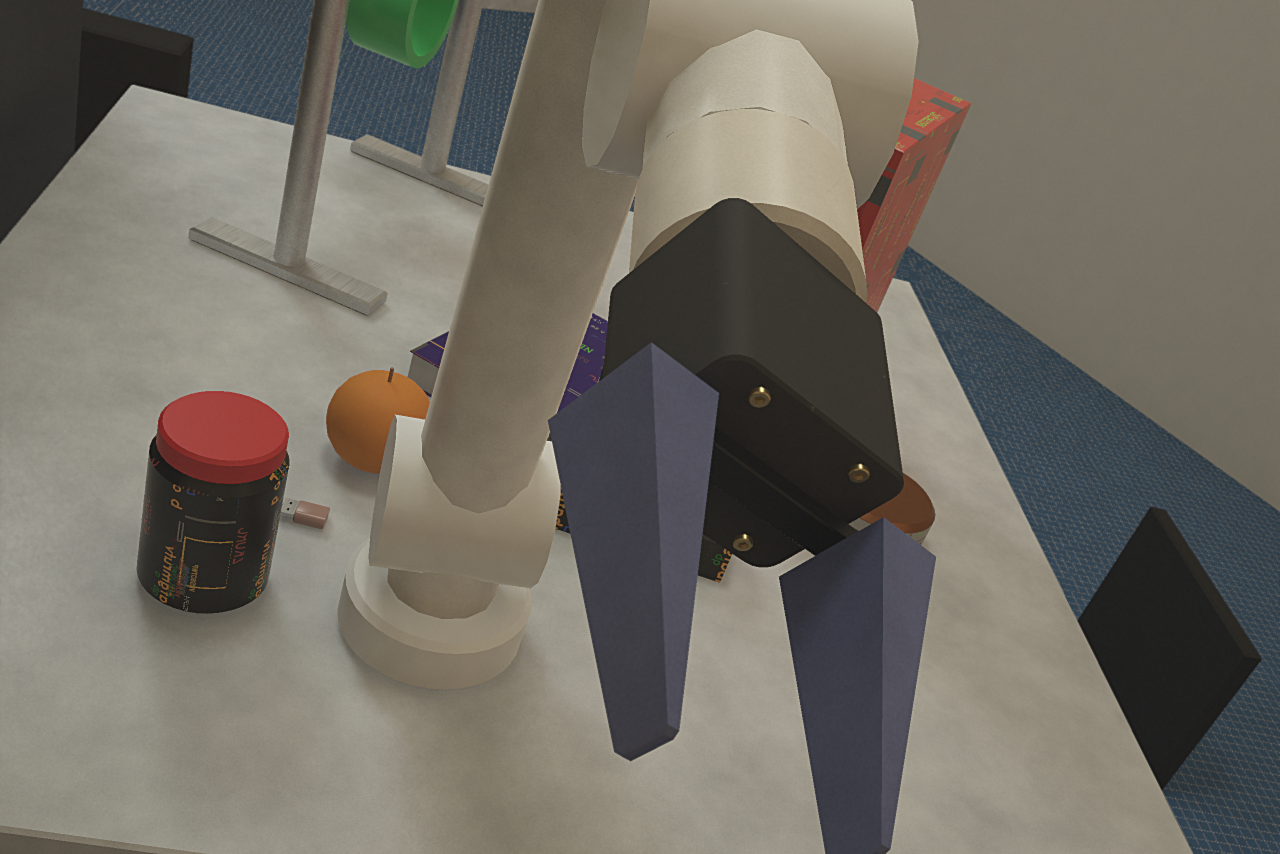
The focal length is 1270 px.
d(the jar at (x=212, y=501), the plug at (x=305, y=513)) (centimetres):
13
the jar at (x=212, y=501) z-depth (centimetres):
64
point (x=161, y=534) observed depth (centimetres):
66
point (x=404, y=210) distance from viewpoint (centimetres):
117
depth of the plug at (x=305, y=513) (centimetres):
77
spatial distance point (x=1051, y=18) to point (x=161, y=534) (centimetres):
332
